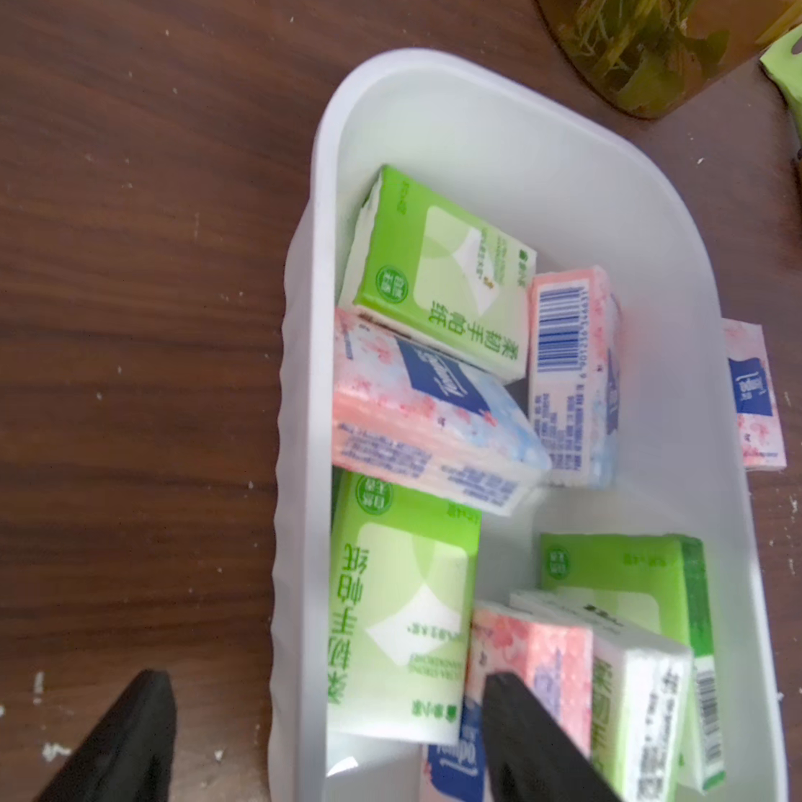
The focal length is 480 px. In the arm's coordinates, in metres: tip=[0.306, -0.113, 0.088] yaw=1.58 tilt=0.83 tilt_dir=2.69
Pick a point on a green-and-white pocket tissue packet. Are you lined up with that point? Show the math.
Green-and-white pocket tissue packet: at (404, 542)
Spot straight below the gripper: (324, 672)
Gap right in the image ≈ 0.041 m
Gap up in the image ≈ 0.025 m
Image right, in the arm's axes = (cos(yaw), sin(yaw)) = (cos(1.58), sin(1.58)) = (-0.009, 1.000)
Image up, in the arm's axes = (-sin(yaw), cos(yaw)) = (-1.000, -0.009)
Move = gap right · image right + gap up · image up = 0.041 · (-0.009, 1.000) + 0.025 · (-1.000, -0.009) = (-0.025, 0.041) m
Target = tip + move = (0.306, -0.113) + (-0.025, 0.041) = (0.281, -0.072) m
Distance to move = √((-0.025)² + 0.041²) = 0.048 m
Lined up (within 0.02 m)? 0.048 ≥ 0.02, so no
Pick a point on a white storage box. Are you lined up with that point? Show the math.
White storage box: at (534, 166)
Spot straight below the gripper: (324, 672)
Gap right in the image ≈ 0.085 m
Gap up in the image ≈ 0.148 m
Image right, in the arm's axes = (cos(yaw), sin(yaw)) = (cos(1.58), sin(1.58)) = (-0.009, 1.000)
Image up, in the arm's axes = (-sin(yaw), cos(yaw)) = (-1.000, -0.009)
Move = gap right · image right + gap up · image up = 0.085 · (-0.009, 1.000) + 0.148 · (-1.000, -0.009) = (-0.149, 0.084) m
Target = tip + move = (0.306, -0.113) + (-0.149, 0.084) = (0.157, -0.029) m
Distance to move = √((-0.149)² + 0.084²) = 0.171 m
Lined up (within 0.02 m)? 0.171 ≥ 0.02, so no
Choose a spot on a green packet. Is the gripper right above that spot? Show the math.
Green packet: at (437, 274)
Spot straight below the gripper: (324, 672)
Gap right in the image ≈ 0.056 m
Gap up in the image ≈ 0.111 m
Image right, in the arm's axes = (cos(yaw), sin(yaw)) = (cos(1.58), sin(1.58)) = (-0.009, 1.000)
Image up, in the arm's axes = (-sin(yaw), cos(yaw)) = (-1.000, -0.009)
Move = gap right · image right + gap up · image up = 0.056 · (-0.009, 1.000) + 0.111 · (-1.000, -0.009) = (-0.112, 0.055) m
Target = tip + move = (0.306, -0.113) + (-0.112, 0.055) = (0.194, -0.058) m
Distance to move = √((-0.112)² + 0.055²) = 0.125 m
Lined up (within 0.02 m)? 0.125 ≥ 0.02, so no
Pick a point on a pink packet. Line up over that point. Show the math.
Pink packet: at (750, 371)
Spot straight below the gripper: (324, 672)
Gap right in the image ≈ 0.261 m
Gap up in the image ≈ 0.107 m
Image right, in the arm's axes = (cos(yaw), sin(yaw)) = (cos(1.58), sin(1.58)) = (-0.009, 1.000)
Image up, in the arm's axes = (-sin(yaw), cos(yaw)) = (-1.000, -0.009)
Move = gap right · image right + gap up · image up = 0.261 · (-0.009, 1.000) + 0.107 · (-1.000, -0.009) = (-0.109, 0.260) m
Target = tip + move = (0.306, -0.113) + (-0.109, 0.260) = (0.197, 0.147) m
Distance to move = √((-0.109)² + 0.260²) = 0.282 m
Lined up before moving (within 0.02 m)? 0.282 ≥ 0.02, so no
